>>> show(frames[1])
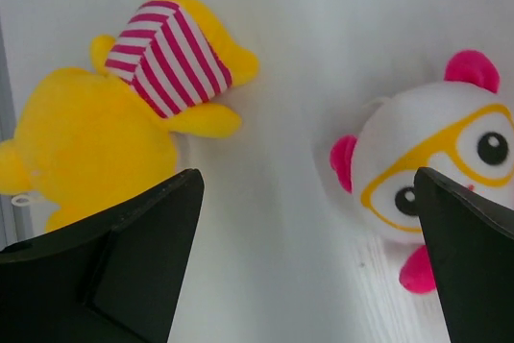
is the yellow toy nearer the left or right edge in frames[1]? left
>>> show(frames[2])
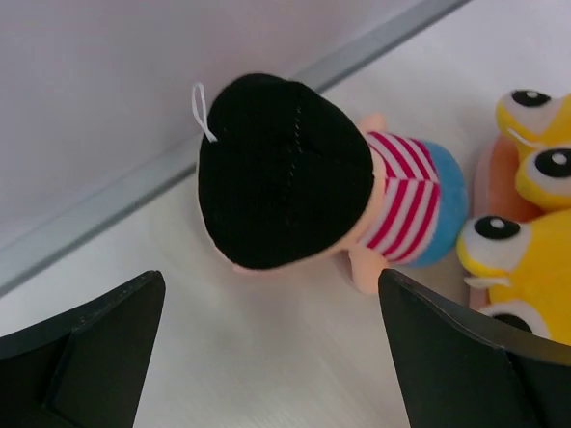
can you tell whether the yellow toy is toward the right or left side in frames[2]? right
